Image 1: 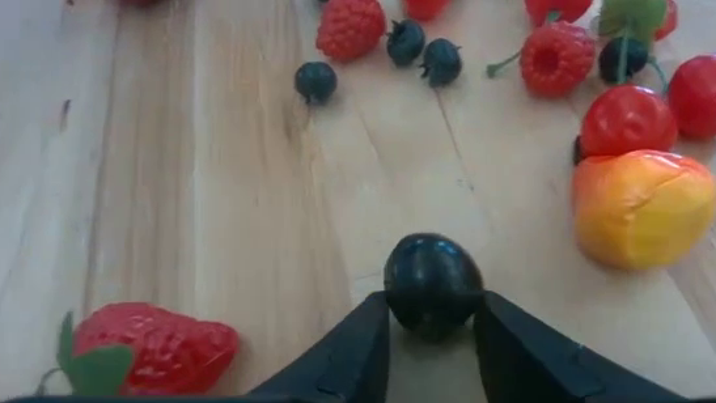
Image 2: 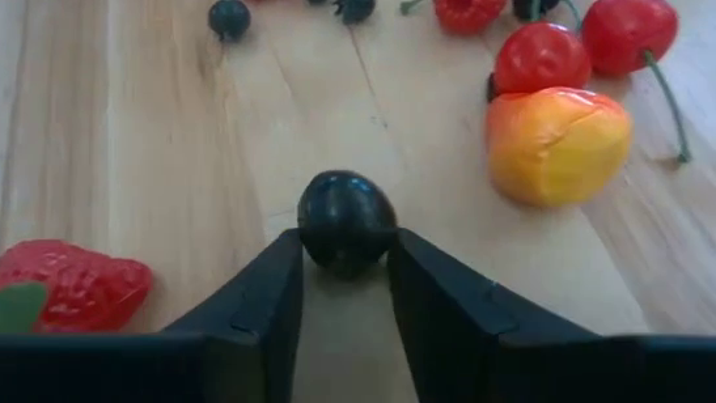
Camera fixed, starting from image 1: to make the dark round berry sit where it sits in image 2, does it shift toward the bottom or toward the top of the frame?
Toward the top.
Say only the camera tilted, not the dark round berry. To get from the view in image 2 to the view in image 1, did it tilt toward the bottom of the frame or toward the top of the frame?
Toward the top of the frame.
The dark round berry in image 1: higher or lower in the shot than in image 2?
Lower.
